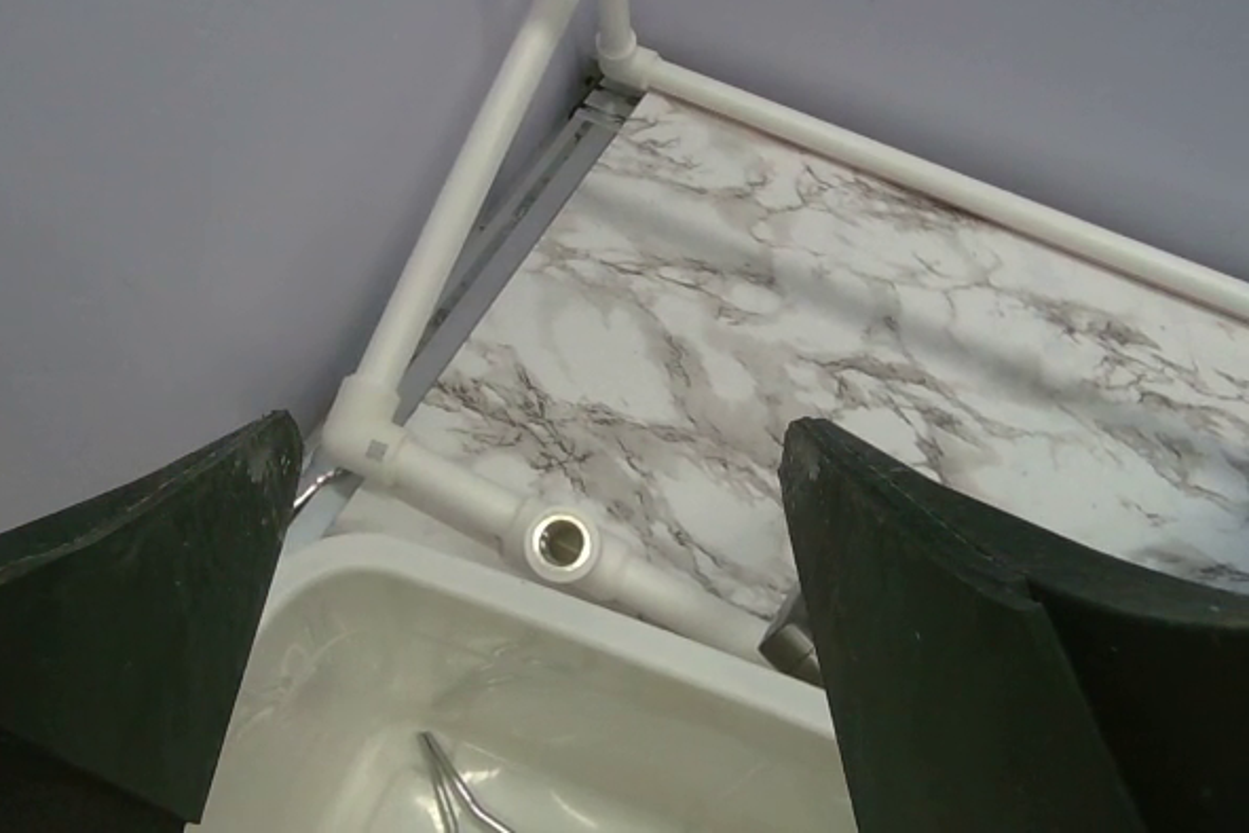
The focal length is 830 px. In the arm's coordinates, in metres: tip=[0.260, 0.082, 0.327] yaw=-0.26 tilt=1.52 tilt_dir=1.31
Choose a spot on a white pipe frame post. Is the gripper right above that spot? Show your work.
White pipe frame post: at (556, 546)
Spot straight below the gripper: (493, 764)
Offset right in the image ≈ 0.024 m
Offset up in the image ≈ 0.091 m
Image right, in the arm's axes = (cos(yaw), sin(yaw)) = (cos(-0.26), sin(-0.26)) = (0.966, -0.257)
Image up, in the arm's axes = (-sin(yaw), cos(yaw)) = (0.257, 0.966)
Move = offset right × image right + offset up × image up = 0.024 × (0.966, -0.257) + 0.091 × (0.257, 0.966) = (0.047, 0.082) m
Target = tip + move = (0.260, 0.082) + (0.047, 0.082) = (0.307, 0.164) m
Length of the move = √(0.047² + 0.082²) = 0.095 m
Lined up (within 0.02 m)? 0.095 ≥ 0.02, so no
